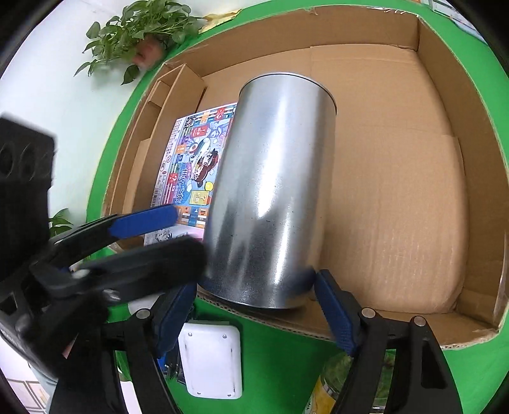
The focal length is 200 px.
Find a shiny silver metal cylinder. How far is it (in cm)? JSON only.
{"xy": [264, 231], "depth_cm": 9.5}
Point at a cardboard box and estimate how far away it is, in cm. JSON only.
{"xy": [416, 230], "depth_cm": 12.0}
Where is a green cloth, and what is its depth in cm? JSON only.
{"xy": [282, 364], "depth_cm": 14.9}
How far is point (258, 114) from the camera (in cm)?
10.3
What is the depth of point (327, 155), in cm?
10.9
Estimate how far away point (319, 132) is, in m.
0.105
